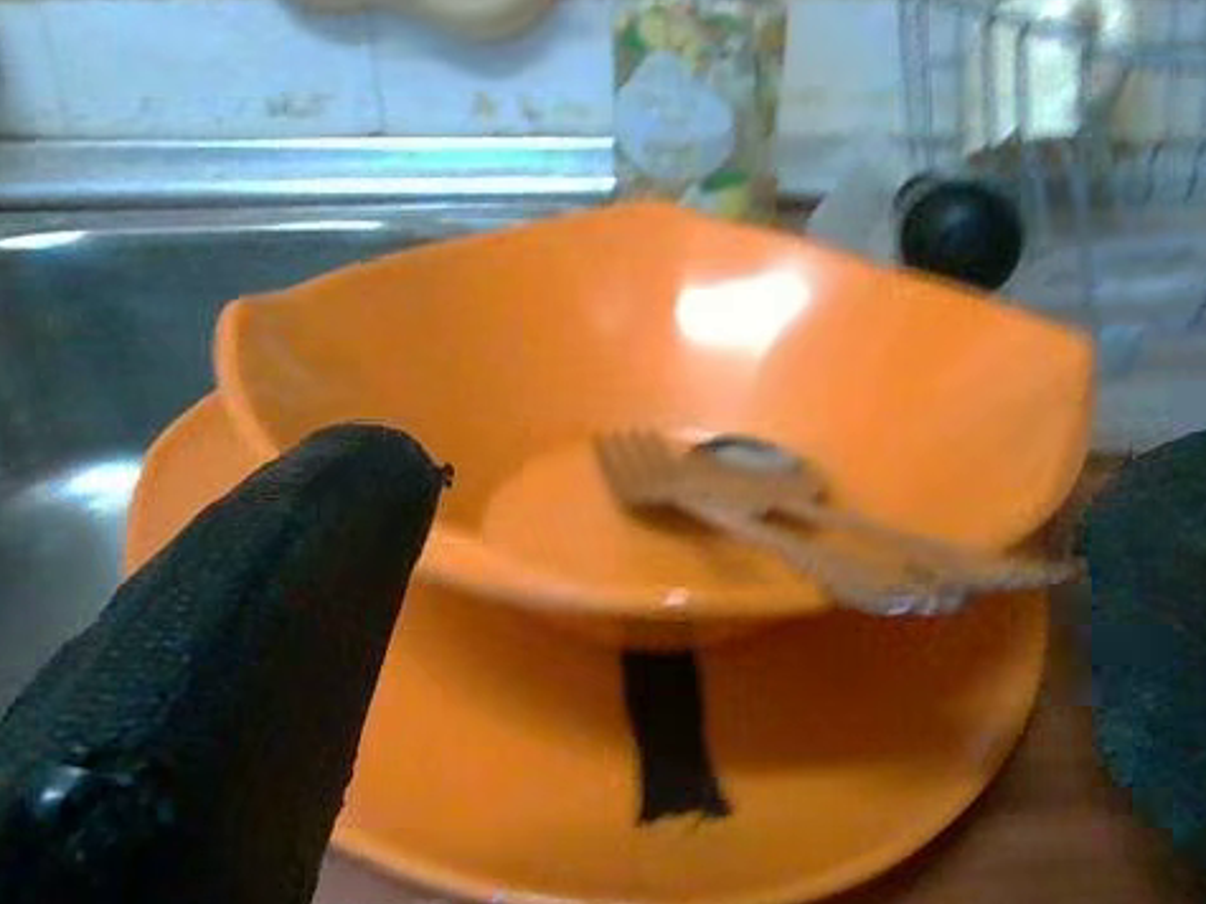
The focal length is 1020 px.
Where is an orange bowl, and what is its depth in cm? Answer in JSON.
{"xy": [514, 344], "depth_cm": 30.5}
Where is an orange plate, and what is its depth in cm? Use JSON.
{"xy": [478, 775], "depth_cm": 19.5}
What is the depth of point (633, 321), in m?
0.32
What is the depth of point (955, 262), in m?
0.38
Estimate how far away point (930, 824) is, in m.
0.18
